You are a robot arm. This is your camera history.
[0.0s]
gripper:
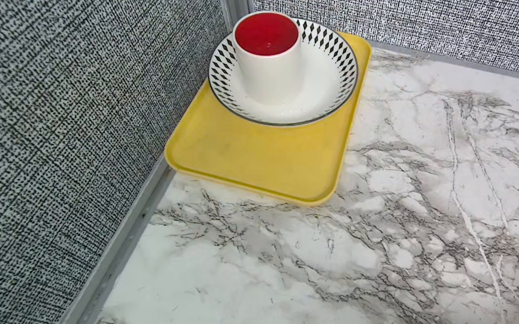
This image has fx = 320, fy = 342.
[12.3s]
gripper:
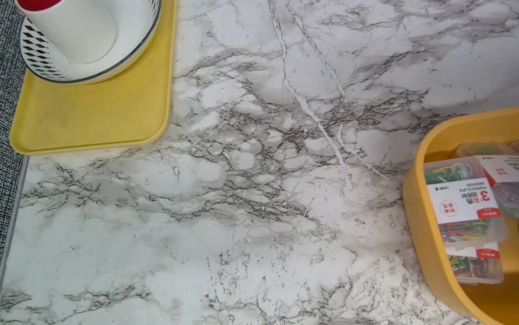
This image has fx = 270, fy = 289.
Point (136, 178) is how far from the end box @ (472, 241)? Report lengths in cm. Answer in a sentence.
The direct distance between the end box @ (472, 241) and point (136, 178) works out to 33.6 centimetres.
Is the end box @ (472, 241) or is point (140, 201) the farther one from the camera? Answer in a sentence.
In terms of distance to the camera, between the end box @ (472, 241) and point (140, 201) the larger belongs to point (140, 201).
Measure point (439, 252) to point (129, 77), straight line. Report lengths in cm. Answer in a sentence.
The distance from point (439, 252) to point (129, 77) is 38.9 centimetres.
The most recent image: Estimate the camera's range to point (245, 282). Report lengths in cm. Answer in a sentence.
Relative to the camera, point (245, 282) sits at a depth of 26.6 centimetres.
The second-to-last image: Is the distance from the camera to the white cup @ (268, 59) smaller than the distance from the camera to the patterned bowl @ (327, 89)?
yep
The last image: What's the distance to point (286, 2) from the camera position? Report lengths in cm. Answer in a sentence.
Point (286, 2) appears at a camera distance of 39.9 centimetres.
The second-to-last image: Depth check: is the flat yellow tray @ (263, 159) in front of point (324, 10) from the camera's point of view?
yep
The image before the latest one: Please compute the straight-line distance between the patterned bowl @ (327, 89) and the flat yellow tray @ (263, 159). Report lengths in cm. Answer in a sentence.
A straight line from the patterned bowl @ (327, 89) to the flat yellow tray @ (263, 159) would be 13.5 centimetres long.
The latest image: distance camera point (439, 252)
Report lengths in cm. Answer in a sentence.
The camera is separated from point (439, 252) by 20.9 centimetres.
